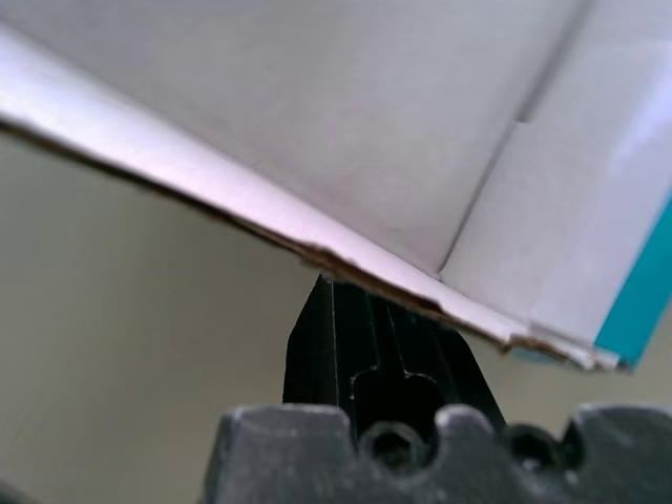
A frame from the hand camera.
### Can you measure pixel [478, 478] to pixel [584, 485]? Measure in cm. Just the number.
1

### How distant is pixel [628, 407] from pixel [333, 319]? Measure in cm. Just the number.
4

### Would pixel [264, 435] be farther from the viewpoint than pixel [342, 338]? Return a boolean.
false

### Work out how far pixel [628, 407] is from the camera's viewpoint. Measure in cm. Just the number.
5

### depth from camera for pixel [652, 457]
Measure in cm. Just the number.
5

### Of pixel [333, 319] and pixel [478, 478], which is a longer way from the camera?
pixel [333, 319]

